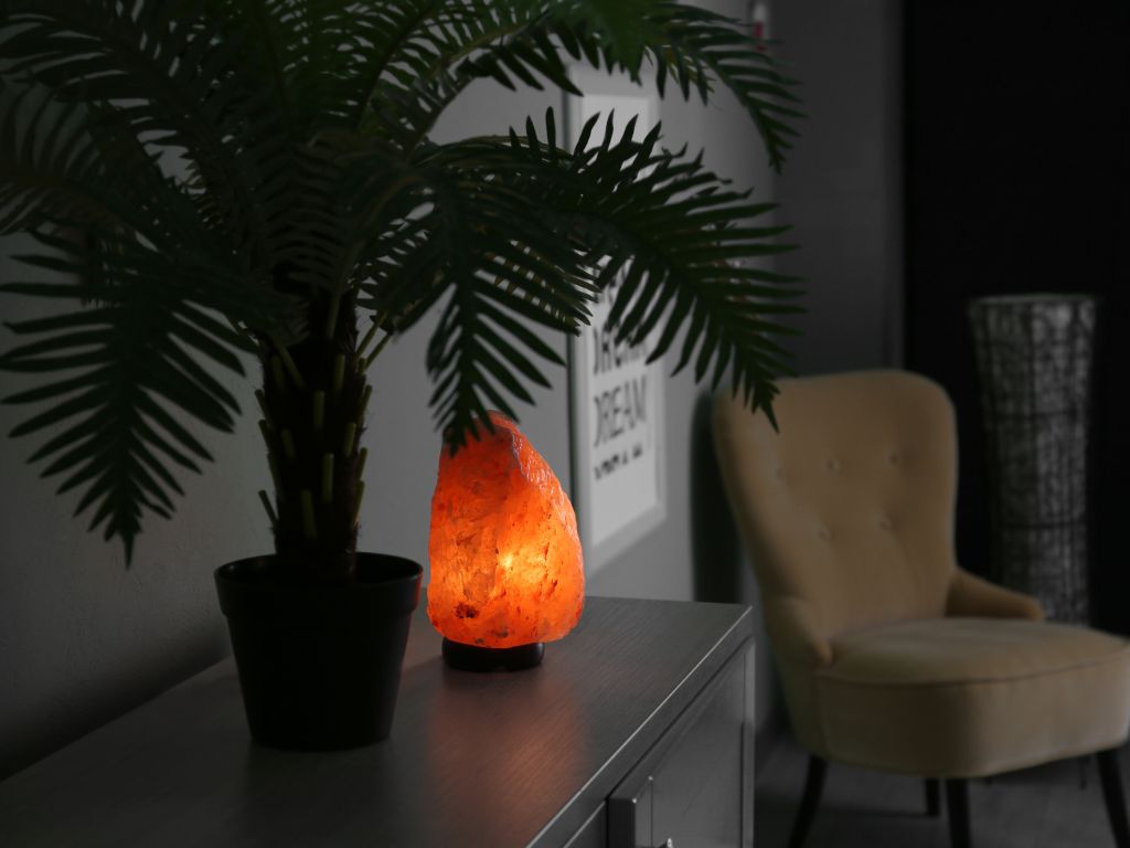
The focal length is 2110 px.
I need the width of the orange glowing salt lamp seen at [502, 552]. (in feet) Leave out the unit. 0.5
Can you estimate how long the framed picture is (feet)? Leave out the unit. 2.3
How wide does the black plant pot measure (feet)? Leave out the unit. 0.6
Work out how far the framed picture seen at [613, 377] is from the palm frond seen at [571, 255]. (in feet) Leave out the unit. 4.8
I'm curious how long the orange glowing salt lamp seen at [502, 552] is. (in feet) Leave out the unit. 0.8
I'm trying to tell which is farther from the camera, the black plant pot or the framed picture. framed picture
